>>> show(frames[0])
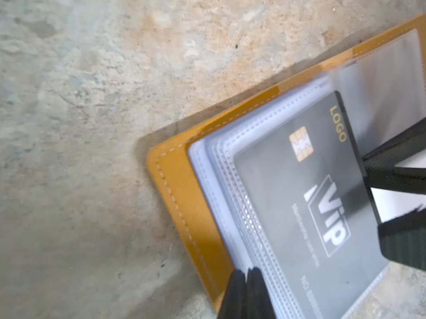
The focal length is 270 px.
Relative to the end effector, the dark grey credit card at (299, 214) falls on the right.
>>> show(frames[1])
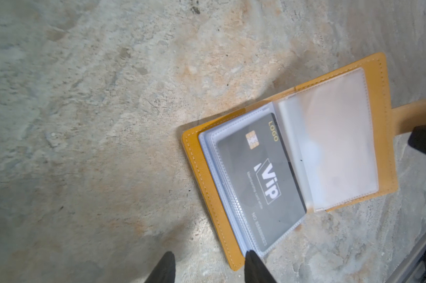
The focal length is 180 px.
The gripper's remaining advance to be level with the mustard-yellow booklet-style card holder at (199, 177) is 4.1 cm.
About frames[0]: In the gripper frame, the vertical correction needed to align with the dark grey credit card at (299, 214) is 1.3 cm up.
